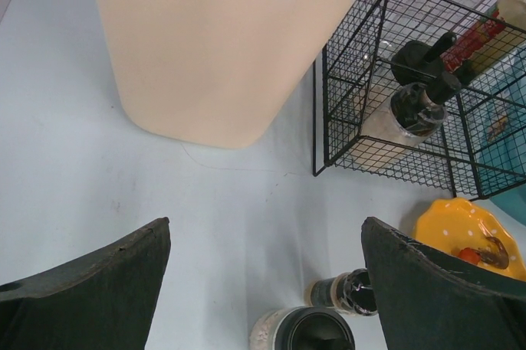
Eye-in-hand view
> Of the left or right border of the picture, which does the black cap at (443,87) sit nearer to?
right
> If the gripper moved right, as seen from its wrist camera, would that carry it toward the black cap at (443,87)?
yes
